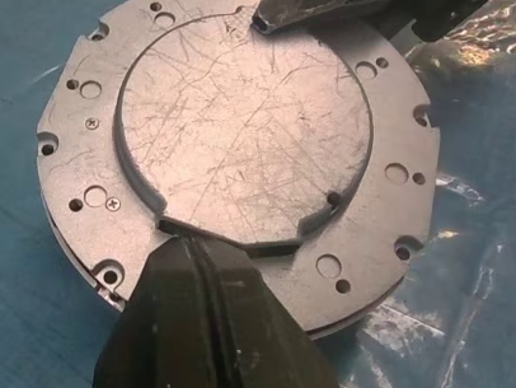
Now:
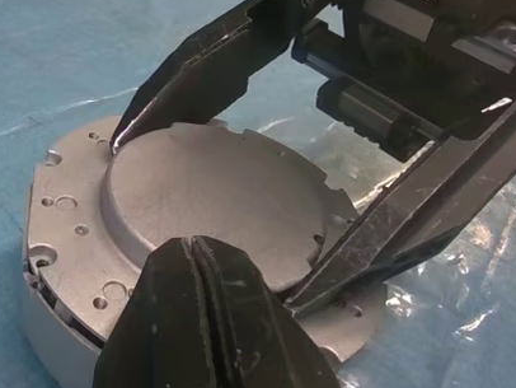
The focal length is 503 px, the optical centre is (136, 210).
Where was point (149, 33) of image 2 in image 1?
out of view
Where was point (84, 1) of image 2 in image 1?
out of view
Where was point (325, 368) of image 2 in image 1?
on the gripper
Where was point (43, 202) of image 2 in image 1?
moved
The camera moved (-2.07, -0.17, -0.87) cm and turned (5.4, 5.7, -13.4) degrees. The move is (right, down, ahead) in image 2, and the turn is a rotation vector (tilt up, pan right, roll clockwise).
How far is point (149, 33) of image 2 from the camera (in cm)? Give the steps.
Match in image 1: out of view, so can't triangulate
Depth by eye ~ 29.9 cm
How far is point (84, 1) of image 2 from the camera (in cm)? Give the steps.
Match in image 1: out of view, so can't triangulate
Depth by eye ~ 32.1 cm
